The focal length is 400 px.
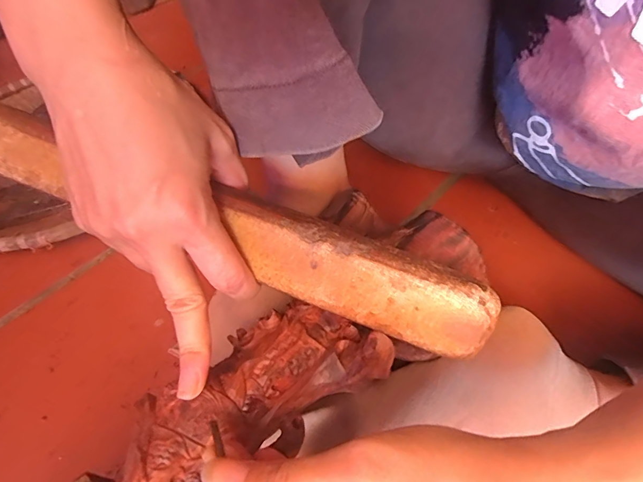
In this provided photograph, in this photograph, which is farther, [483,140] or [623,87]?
[483,140]

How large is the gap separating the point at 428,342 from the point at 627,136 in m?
0.13

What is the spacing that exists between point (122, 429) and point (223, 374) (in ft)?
0.46

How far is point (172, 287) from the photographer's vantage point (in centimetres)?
18.8

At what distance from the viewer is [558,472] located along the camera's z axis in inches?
4.65

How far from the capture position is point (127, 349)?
0.32 m

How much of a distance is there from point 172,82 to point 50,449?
27.2cm

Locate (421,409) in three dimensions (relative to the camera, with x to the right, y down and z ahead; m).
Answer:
(0.058, 0.098, 0.232)

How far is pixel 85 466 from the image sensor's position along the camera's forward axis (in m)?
0.27

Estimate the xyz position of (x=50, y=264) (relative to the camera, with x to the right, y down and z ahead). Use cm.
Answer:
(-26.0, 2.2, 36.7)

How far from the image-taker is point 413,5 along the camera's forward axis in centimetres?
22.1

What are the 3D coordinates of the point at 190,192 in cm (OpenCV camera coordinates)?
(-5.8, -2.1, 17.1)

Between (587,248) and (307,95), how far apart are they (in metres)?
0.30

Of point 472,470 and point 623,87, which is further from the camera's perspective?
point 623,87

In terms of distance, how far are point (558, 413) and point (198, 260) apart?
8.10 inches

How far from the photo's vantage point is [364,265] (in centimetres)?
19.3

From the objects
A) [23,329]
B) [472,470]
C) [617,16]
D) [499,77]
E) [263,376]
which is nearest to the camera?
[472,470]

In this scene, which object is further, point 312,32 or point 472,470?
point 312,32

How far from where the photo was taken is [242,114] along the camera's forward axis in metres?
0.20

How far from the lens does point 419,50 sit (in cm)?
24.7

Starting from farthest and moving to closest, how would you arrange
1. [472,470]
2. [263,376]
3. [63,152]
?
1. [263,376]
2. [63,152]
3. [472,470]

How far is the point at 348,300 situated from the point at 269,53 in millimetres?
122

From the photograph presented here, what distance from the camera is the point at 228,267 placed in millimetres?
188
